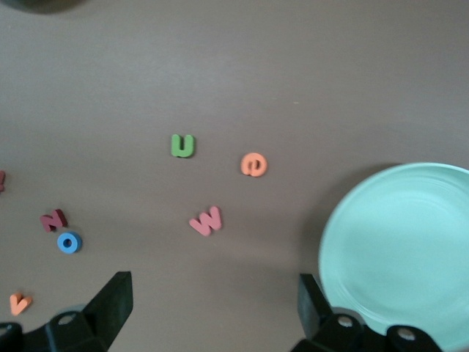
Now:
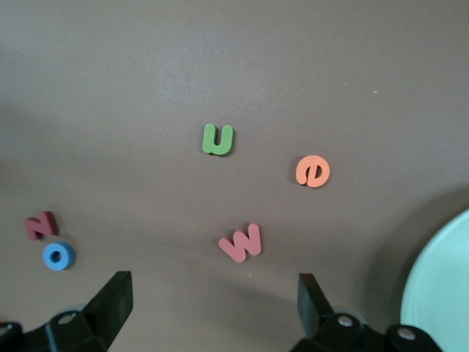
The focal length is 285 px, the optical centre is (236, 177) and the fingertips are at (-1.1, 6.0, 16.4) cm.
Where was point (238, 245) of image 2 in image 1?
[204, 223]
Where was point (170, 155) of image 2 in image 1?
[148, 160]
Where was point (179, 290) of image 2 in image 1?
[164, 261]
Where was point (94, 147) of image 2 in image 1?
[89, 157]
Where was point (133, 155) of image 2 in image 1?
[119, 161]
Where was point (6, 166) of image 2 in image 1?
[21, 175]
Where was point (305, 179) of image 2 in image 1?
[249, 171]
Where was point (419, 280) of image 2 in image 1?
[328, 242]
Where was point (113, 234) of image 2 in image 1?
[110, 223]
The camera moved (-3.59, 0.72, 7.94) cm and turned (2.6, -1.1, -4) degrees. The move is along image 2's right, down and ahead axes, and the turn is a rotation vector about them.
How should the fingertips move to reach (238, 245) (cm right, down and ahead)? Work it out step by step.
Same point in image 1: (204, 223)
Lens distortion: small
Corrected for the turn = (204, 223) rotated by (-2.6, 1.1, 4) degrees = (206, 234)
Shift in x = 206 - 238 = -32 px
Pixels from centre = 206 - 236 = -30 px
Depth = (focal length × move right - pixels from centre × move ahead) / shift = (285 × (-3.59) - (-30) × 7.94) / (-32) = (-1023.15 - (-238.2)) / (-32) = -784.95 / (-32) = 24.5 cm
Right of the camera = (x - centre x) × depth / focal length = (238 - 236) × 24.5 / 285 = 0.2 cm
Down from the camera = (y - centre y) × depth / focal length = (245 - 177) × 24.5 / 285 = 5.8 cm
From the fingertips = (right, down, depth) - fingertips = (0.2, 5.8, 24.5) - (-1.1, 6.0, 16.4) = (1.3, -0.2, 8.1) cm
Would closing now pinch that exact spot? no
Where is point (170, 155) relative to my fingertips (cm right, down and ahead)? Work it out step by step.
Same point in image 1: (148, 160)
Lens distortion: small
Corrected for the turn = (148, 160) rotated by (-2.6, 1.1, 4) degrees = (155, 167)
Shift in x = 155 - 170 = -15 px
Pixels from centre = 155 - 236 = -81 px
Depth = (focal length × move right - pixels from centre × move ahead) / shift = (285 × (-3.59) - (-81) × 7.94) / (-15) = (-1023.15 - (-643.14)) / (-15) = -380.01 / (-15) = 25.3 cm
Right of the camera = (x - centre x) × depth / focal length = (170 - 236) × 25.3 / 285 = -5.9 cm
Down from the camera = (y - centre y) × depth / focal length = (155 - 177) × 25.3 / 285 = -2.0 cm
From the fingertips = (right, down, depth) - fingertips = (-5.9, -2.0, 25.3) - (-1.1, 6.0, 16.4) = (-4.8, -8.0, 8.9) cm
Would closing now pinch that exact spot? no
